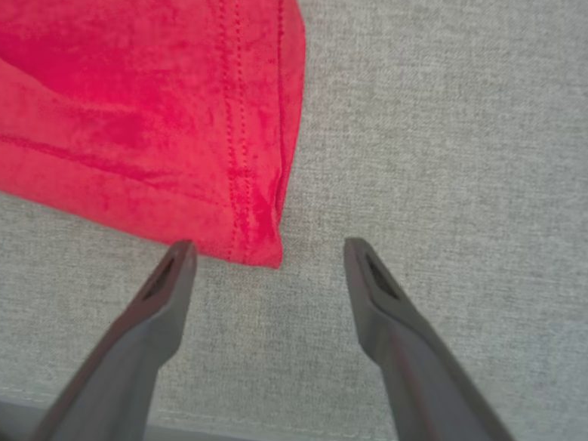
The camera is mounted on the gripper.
> What's the depth of the spot at pixel <352, 75> in this frame? In mm, please.
132 mm
> Give me the range from the camera to the spot at pixel <282, 145>. In mm, please.
128 mm
> Is the spot at pixel <304, 235> at less than 80 mm from the camera? Reply YES or NO.
NO
> camera to the spot at pixel <478, 277> distance pls
In mm, please.
137 mm
> does the spot at pixel <115, 148> sit further than 200 mm away from the lens
Reply YES or NO.
NO
> Could you estimate how far the spot at pixel <465, 96> is from the camera? In mm, please.
133 mm
